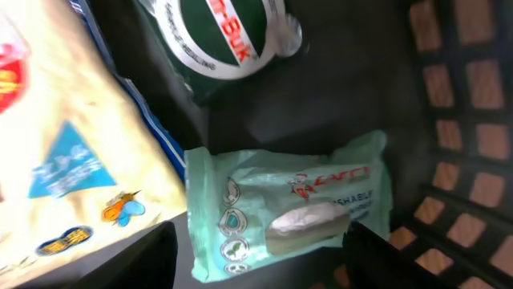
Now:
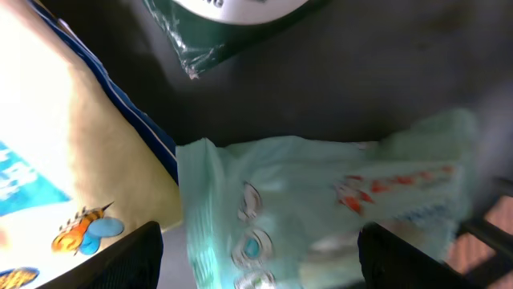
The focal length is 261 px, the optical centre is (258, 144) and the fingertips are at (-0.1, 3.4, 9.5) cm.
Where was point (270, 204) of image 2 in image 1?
[245, 192]
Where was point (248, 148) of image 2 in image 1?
[232, 156]
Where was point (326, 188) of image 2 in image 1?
[284, 182]
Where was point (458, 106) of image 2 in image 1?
[377, 129]
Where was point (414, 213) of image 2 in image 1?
[345, 200]
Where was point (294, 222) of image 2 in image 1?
[261, 205]
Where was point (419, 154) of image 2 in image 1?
[347, 160]
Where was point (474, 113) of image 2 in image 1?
[387, 134]
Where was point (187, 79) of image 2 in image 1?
[192, 111]
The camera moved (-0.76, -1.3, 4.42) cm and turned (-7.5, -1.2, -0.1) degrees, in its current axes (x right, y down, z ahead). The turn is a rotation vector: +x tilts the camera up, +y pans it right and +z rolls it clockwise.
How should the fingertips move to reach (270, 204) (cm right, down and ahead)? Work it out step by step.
Same point in image 1: (245, 192)
Lens distortion: small
With the camera's turn undone = (245, 192) rotated by (7.5, 1.2, 0.1) degrees = (251, 157)
Disparity in y = 157 - 204 = -47 px
Pixels from centre = 157 - 144 = 13 px
Depth = (focal length * move down - pixels from centre * move ahead) / disparity = (261 * (-1.3) - 13 * 4.42) / (-47) = (-339.3 - 57.46) / (-47) = -396.76 / (-47) = 8.4 cm
Right of the camera = (x - centre x) * depth / focal length = (270 - 258) * 8.4 / 261 = 0.4 cm
Down from the camera = (y - centre y) * depth / focal length = (204 - 144) * 8.4 / 261 = 1.9 cm
Offset = (right, down, depth) - fingertips = (0.4, 1.9, 8.4) - (-0.1, 3.4, 9.5) = (0.5, -1.5, -1.1) cm
Between the fingers? no
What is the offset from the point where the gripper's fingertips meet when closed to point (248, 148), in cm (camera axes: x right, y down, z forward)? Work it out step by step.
Same point in image 1: (232, 156)
Lens distortion: small
With the camera's turn undone = (232, 156) rotated by (7.5, 1.2, 0.1) degrees = (237, 122)
Disparity in y = 122 - 148 = -26 px
Pixels from centre = 122 - 144 = -22 px
Depth = (focal length * move down - pixels from centre * move ahead) / disparity = (261 * (-1.3) - (-22) * 4.42) / (-26) = (-339.3 - (-97.24)) / (-26) = -242.06 / (-26) = 9.3 cm
Right of the camera = (x - centre x) * depth / focal length = (248 - 258) * 9.3 / 261 = -0.4 cm
Down from the camera = (y - centre y) * depth / focal length = (148 - 144) * 9.3 / 261 = 0.1 cm
Offset = (right, down, depth) - fingertips = (-0.4, 0.1, 9.3) - (-0.1, 3.4, 9.5) = (-0.3, -3.3, -0.2) cm
Between the fingers? no
